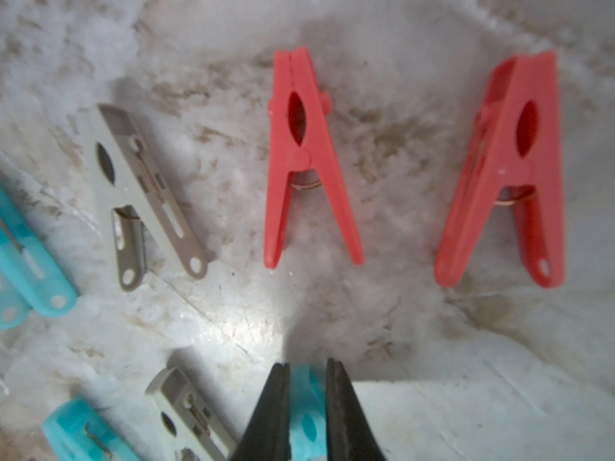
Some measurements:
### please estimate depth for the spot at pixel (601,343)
0.081 m

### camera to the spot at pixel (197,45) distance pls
0.075 m

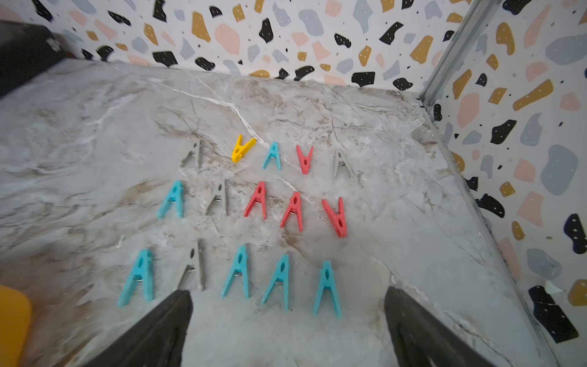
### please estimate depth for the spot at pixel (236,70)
0.515 m

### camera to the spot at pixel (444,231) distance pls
0.292 m

